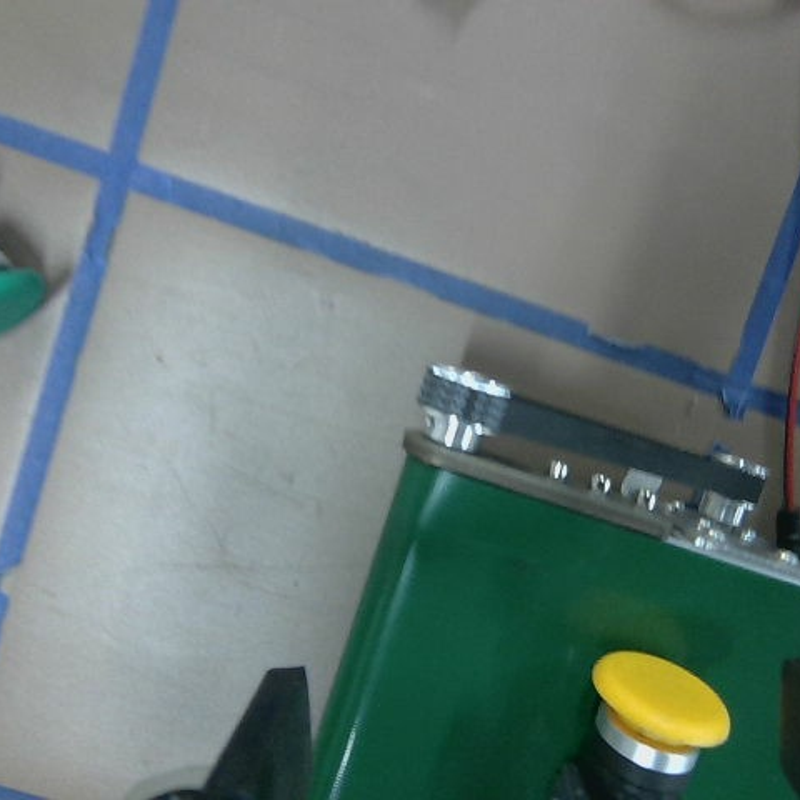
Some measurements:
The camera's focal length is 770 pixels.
Question: To get the tool pointing straight at the yellow button, which way do I go and by how much?
Answer: Move 38 mm to the right and 34 mm down to align with the yellow button.

Question: Report the distance the yellow button lies ahead of the fingertips along the gripper's heading.
Answer: Something like 58 mm.

